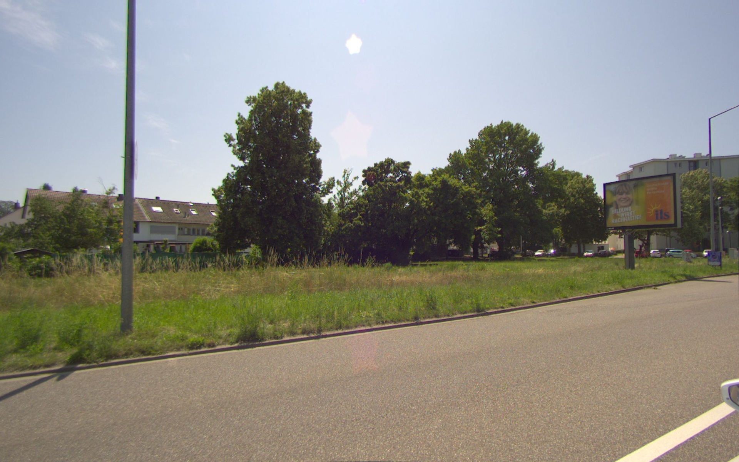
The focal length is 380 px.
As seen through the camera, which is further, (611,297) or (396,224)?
(396,224)

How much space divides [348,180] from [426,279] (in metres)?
37.2

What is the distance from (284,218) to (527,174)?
44.5 meters

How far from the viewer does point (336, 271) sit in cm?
1168

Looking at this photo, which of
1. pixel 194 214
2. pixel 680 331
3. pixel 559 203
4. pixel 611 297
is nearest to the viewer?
pixel 680 331

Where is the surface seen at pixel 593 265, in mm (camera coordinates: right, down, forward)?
(12143, 1646, 20795)

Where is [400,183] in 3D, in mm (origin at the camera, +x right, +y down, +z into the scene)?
(2815, -4927, 38226)

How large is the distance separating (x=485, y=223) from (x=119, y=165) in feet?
157

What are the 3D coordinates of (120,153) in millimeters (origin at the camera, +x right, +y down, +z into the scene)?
(-3817, -1167, 5740)

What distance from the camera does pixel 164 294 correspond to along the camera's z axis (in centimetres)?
923

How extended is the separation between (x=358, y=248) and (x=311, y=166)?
56.5ft

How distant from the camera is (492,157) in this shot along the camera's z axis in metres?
59.4

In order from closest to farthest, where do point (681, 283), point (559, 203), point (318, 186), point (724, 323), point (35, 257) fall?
point (724, 323) < point (681, 283) < point (35, 257) < point (318, 186) < point (559, 203)

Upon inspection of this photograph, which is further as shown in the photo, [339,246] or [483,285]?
[339,246]

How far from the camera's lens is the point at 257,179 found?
27.8 m

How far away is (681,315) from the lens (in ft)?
26.0

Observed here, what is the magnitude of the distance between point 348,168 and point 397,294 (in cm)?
4029

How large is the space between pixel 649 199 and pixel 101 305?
25.2 meters

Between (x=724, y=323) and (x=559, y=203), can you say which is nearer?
(x=724, y=323)

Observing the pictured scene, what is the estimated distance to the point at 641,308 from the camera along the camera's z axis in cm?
892

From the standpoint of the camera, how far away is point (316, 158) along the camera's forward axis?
32.1 m

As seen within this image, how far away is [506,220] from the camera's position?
2153 inches

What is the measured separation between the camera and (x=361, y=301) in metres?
8.06
